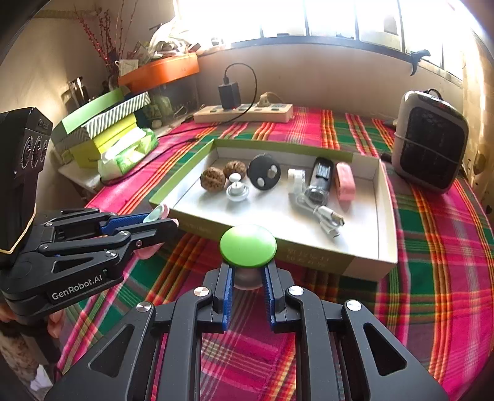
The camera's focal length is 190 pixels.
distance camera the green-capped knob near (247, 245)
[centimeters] 10.6 cm
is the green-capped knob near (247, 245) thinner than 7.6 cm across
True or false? True
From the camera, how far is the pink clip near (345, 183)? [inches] 7.2 in
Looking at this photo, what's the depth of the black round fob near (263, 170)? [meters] 0.217 m
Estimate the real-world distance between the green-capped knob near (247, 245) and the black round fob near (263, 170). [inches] 5.1 in
